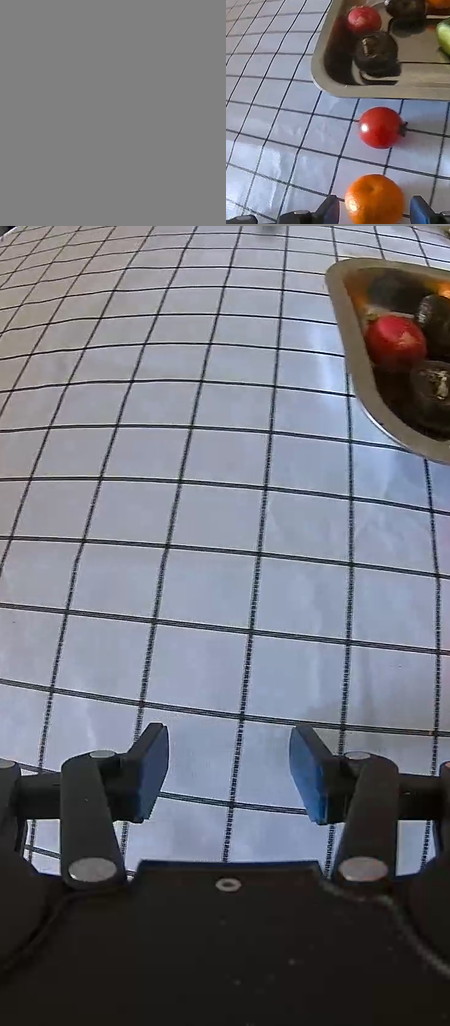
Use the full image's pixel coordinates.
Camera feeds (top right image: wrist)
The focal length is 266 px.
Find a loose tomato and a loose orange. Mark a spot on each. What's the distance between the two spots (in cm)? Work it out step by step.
Loose tomato: at (380, 127), depth ~ 20.2 cm
Loose orange: at (374, 203), depth ~ 17.5 cm
Gap across the image ~ 5.2 cm
Depth gap = 20.2 - 17.5 = 2.7 cm
Distance = sqrt(gap across the image**2 + depth gap**2) = sqrt(5.2**2 + 2.7**2) = 5.9 cm
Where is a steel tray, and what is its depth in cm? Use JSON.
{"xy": [440, 93], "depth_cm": 19.6}
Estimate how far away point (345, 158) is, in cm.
22.7
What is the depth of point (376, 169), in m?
0.218
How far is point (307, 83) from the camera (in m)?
0.267
